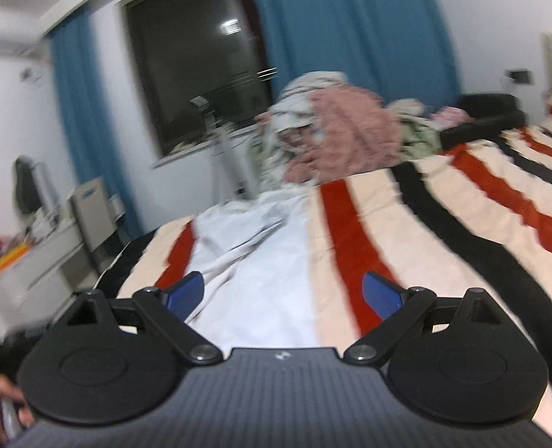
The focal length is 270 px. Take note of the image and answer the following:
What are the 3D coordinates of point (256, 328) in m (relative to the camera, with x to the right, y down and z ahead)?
(-0.027, 0.143, 0.351)

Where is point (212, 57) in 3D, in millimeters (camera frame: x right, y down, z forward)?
(-481, -1228, 1698)

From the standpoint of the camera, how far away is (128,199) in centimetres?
189.0

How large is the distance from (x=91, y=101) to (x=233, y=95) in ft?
3.77

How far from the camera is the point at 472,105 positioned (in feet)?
4.49

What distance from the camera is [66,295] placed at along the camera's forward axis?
1.08m

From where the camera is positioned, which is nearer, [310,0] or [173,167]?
[310,0]

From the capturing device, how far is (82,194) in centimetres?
121.1

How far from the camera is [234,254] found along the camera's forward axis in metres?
0.53

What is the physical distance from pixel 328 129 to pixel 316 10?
1.03 m

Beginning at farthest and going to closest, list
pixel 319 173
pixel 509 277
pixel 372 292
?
pixel 319 173 > pixel 509 277 > pixel 372 292

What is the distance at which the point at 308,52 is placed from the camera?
1528mm

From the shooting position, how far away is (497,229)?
1.186 ft

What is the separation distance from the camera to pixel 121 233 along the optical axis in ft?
5.23

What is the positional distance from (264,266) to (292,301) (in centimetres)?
11.3

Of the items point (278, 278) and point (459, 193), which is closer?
point (278, 278)

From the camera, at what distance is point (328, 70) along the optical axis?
1.57 m

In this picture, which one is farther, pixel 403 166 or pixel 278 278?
pixel 403 166

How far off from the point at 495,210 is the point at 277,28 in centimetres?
169.5

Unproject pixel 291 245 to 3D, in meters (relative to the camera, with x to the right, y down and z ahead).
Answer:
(0.029, 0.040, 0.515)

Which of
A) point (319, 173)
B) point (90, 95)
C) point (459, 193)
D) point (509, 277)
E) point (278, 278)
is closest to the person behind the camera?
point (509, 277)

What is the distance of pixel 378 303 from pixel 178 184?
6.587ft

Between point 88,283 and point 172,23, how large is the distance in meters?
1.96
